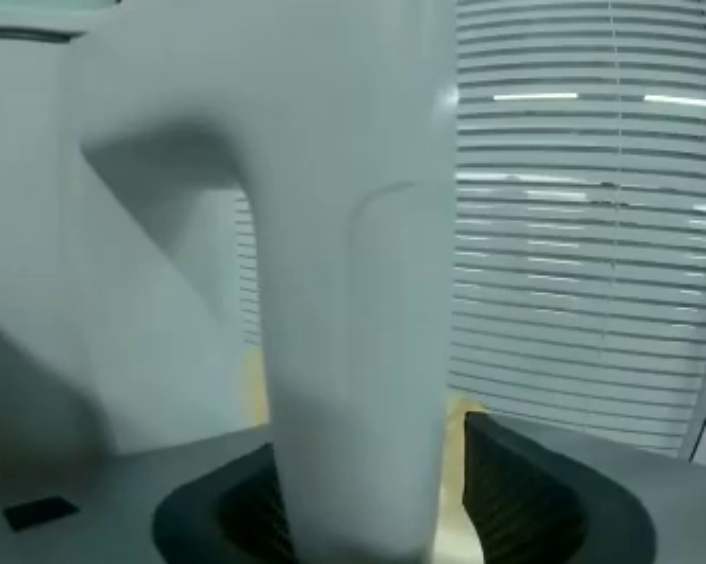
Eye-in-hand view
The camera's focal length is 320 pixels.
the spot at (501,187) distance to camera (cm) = 44
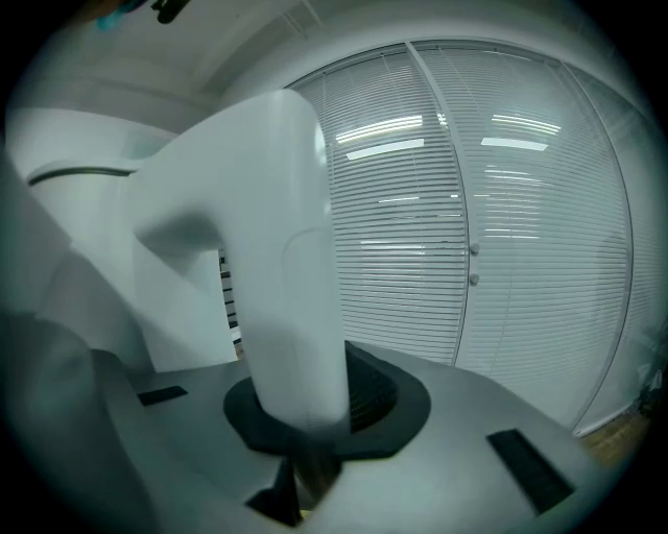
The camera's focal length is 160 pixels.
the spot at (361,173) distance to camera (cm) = 61
